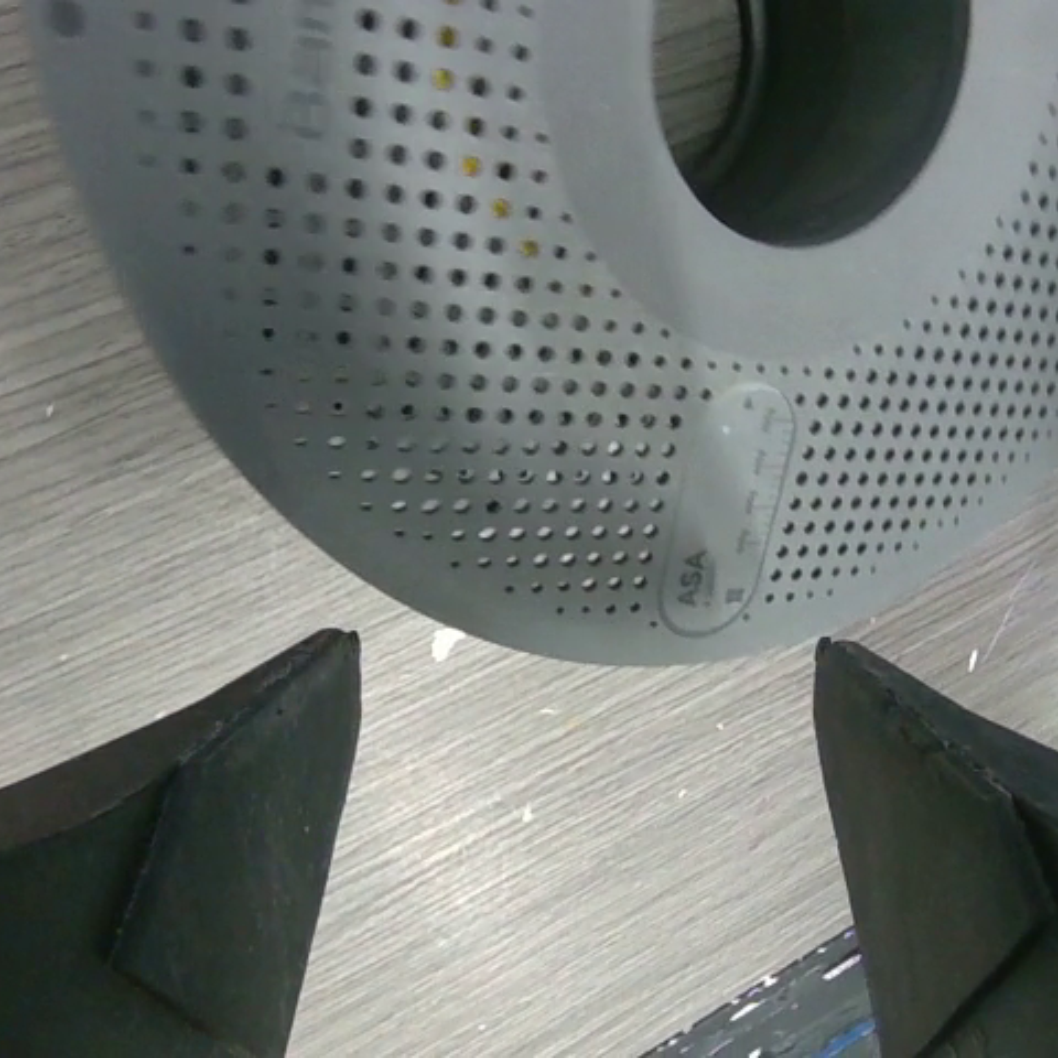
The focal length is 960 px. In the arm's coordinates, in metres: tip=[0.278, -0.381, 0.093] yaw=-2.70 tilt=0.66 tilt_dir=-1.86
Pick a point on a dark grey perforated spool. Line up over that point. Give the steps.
Dark grey perforated spool: pixel (649, 430)
Spot straight below the gripper: (572, 638)
Offset right in the image ≈ 0.010 m
Offset up in the image ≈ 0.034 m
Image right, in the arm's axes = (cos(yaw), sin(yaw)) = (cos(-2.70), sin(-2.70)) = (-0.904, -0.427)
Image up, in the arm's axes = (-sin(yaw), cos(yaw)) = (0.427, -0.904)
Move = offset right · image right + offset up · image up = 0.010 · (-0.904, -0.427) + 0.034 · (0.427, -0.904) = (0.005, -0.035) m
Goal = tip + move = (0.278, -0.381) + (0.005, -0.035) = (0.283, -0.416) m
Distance to move = √(0.005² + (-0.035)²) = 0.035 m
Lined up to begin with (within 0.02 m)? 0.035 ≥ 0.02, so no
